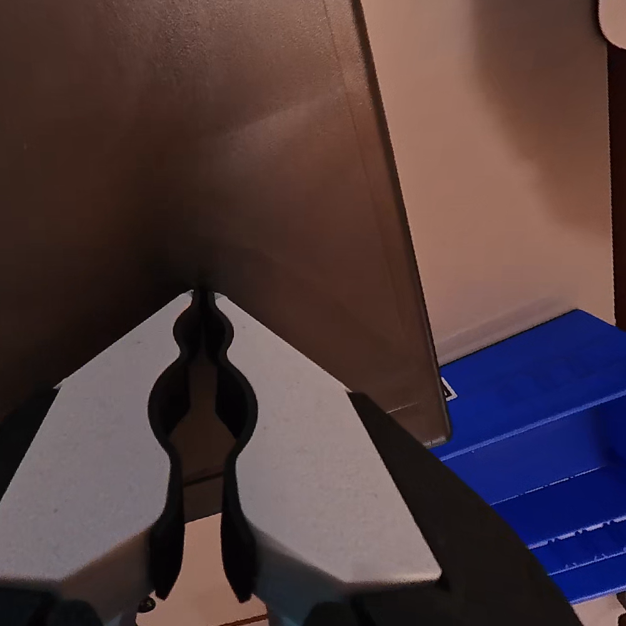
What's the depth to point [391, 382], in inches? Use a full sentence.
Seen from the camera, point [391, 382] lies at a depth of 7.1 in.

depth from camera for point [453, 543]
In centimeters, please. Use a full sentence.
Point [453, 543] appears at a camera distance of 7.2 cm.

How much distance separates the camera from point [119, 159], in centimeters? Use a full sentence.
The depth of point [119, 159] is 12.9 cm.

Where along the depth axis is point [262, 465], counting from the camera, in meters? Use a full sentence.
Along the camera's viewing axis, point [262, 465] is 0.078 m out.

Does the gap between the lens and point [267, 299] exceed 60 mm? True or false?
True

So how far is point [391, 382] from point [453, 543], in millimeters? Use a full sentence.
distance from point [391, 382] to point [453, 543] is roughly 109 mm

